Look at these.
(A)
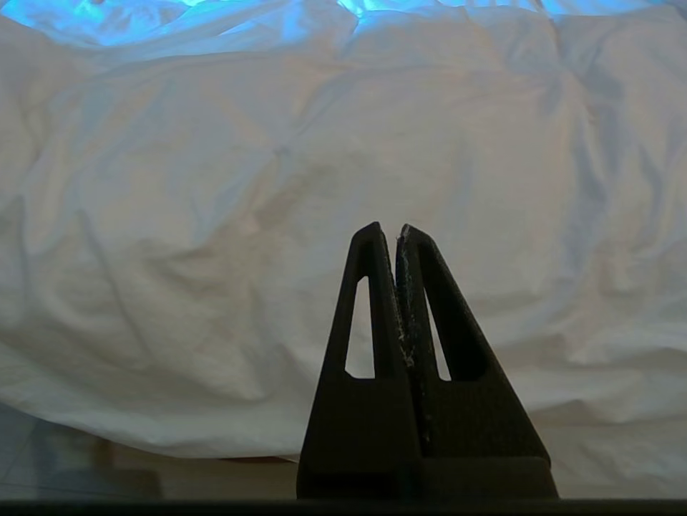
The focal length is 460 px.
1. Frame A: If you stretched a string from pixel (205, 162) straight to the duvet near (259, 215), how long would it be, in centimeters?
about 8.4 cm
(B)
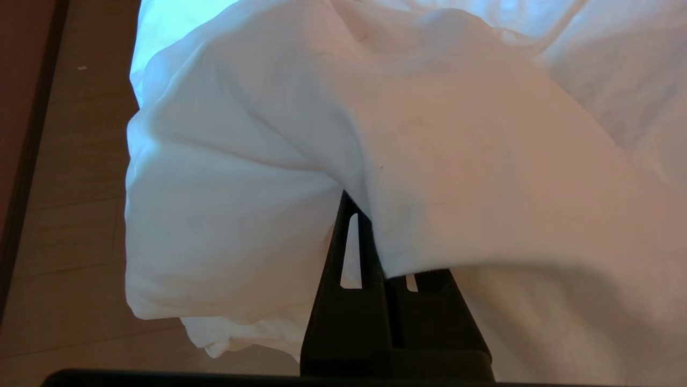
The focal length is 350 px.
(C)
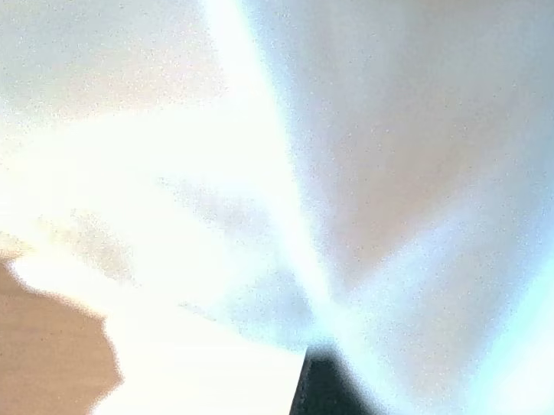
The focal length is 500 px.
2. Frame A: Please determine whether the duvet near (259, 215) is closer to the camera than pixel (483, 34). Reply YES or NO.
YES
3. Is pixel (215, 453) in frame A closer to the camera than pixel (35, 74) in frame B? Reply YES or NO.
YES
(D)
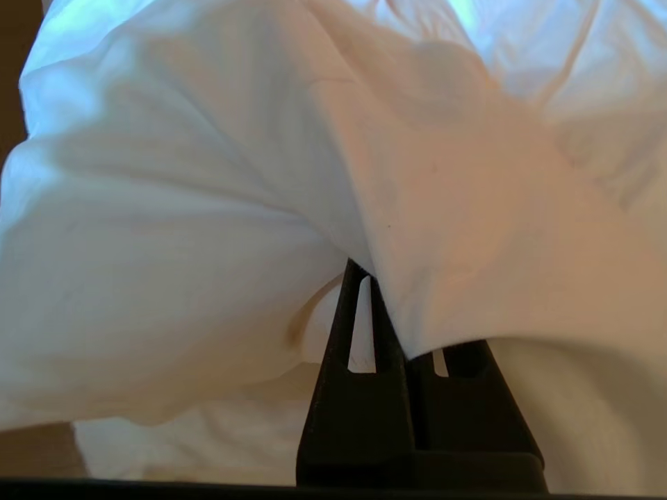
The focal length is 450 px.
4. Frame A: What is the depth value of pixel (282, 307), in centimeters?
about 42.9 cm
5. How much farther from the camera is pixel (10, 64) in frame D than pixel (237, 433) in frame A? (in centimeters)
91.8 cm
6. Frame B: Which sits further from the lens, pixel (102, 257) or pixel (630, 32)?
pixel (102, 257)
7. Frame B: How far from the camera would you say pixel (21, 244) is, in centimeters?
about 100.3 cm
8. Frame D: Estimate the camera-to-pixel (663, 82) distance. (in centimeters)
about 50.4 cm
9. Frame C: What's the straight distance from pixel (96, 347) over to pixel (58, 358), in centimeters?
about 7.3 cm
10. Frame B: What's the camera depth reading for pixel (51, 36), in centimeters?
about 131.4 cm
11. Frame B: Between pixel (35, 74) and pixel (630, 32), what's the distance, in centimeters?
about 164.8 cm
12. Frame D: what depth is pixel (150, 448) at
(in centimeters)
about 32.6 cm
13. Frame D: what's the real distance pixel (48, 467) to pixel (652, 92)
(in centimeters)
about 110.8 cm
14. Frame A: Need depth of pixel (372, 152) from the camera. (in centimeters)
about 43.7 cm
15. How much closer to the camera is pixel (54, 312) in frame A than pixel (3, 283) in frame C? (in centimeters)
54.3 cm
